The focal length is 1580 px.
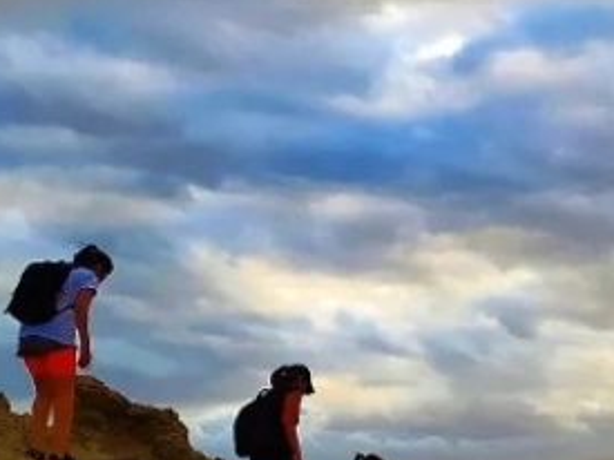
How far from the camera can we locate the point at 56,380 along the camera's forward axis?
14341 mm

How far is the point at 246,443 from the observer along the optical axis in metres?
16.2

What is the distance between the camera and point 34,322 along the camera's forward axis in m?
14.1

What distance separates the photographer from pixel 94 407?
55.6 feet

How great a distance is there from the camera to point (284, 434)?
16126 millimetres

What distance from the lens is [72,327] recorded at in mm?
14153

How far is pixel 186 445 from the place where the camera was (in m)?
17.1

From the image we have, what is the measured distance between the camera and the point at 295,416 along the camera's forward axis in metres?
16.3
